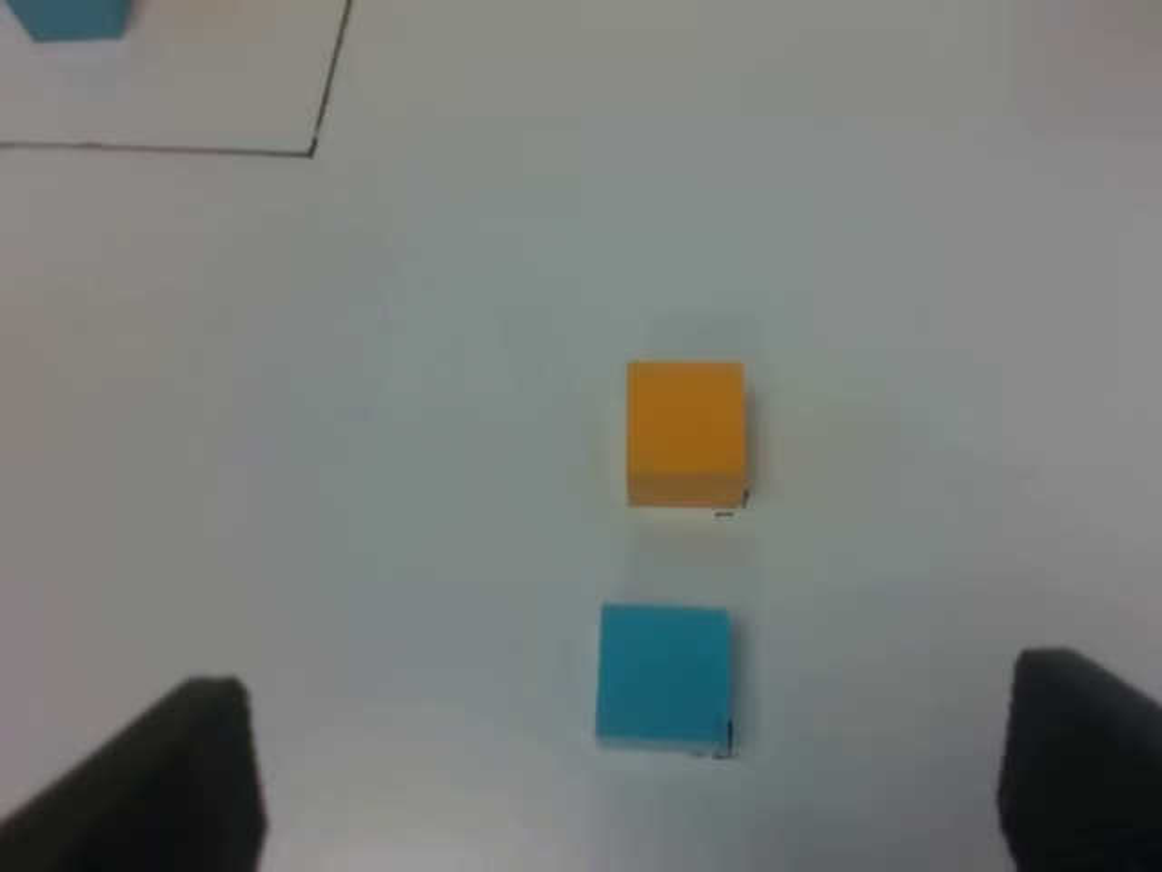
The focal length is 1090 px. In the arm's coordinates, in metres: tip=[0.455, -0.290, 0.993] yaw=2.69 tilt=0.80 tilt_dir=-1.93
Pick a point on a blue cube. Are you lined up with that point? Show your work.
Blue cube: at (663, 676)
Where the gripper would land if it went straight down: (669, 850)
Offset right in the picture ≈ 0.001 m
Offset up in the picture ≈ 0.047 m
Picture right, in the arm's axes = (cos(yaw), sin(yaw)) = (cos(2.69), sin(2.69)) = (-0.900, 0.436)
Picture up, in the arm's axes = (-sin(yaw), cos(yaw)) = (-0.436, -0.900)
Move = offset right × picture right + offset up × picture up = 0.001 × (-0.900, 0.436) + 0.047 × (-0.436, -0.900) = (-0.021, -0.042) m
Goal = tip + move = (0.455, -0.290) + (-0.021, -0.042) = (0.434, -0.332) m
Distance to move = √((-0.021)² + (-0.042)²) = 0.047 m
Lined up (within 0.02 m)? 0.047 ≥ 0.02, so no
